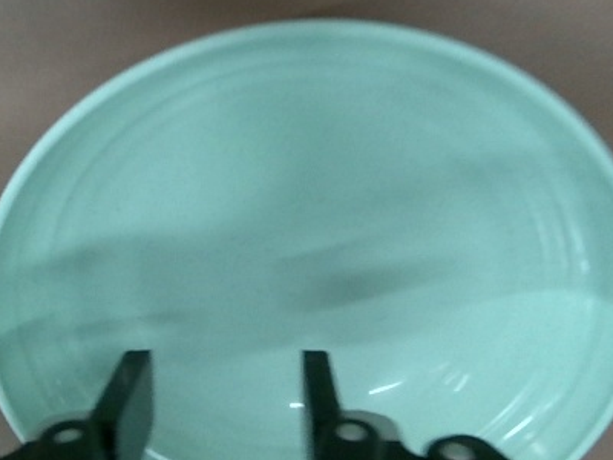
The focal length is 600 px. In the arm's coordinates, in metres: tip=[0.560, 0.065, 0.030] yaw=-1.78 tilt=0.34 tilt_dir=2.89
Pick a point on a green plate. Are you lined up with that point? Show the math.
Green plate: pixel (319, 183)
Where the gripper would land: (231, 309)
Gap right in the image: about 0.028 m
Gap up in the image: about 0.044 m
Image right, in the arm's axes = (cos(yaw), sin(yaw)) = (cos(-1.78), sin(-1.78)) = (-0.208, -0.978)
Image up, in the arm's axes = (-sin(yaw), cos(yaw)) = (0.978, -0.208)
Move = gap right * image right + gap up * image up = 0.028 * (-0.208, -0.978) + 0.044 * (0.978, -0.208) = (0.037, -0.037) m
New position = tip + move = (0.560, 0.065) + (0.037, -0.037) = (0.597, 0.028) m
Distance to move = sqrt(0.037^2 + (-0.037)^2) = 0.052 m
Lined up (within 0.02 m)? 0.052 >= 0.02, so no
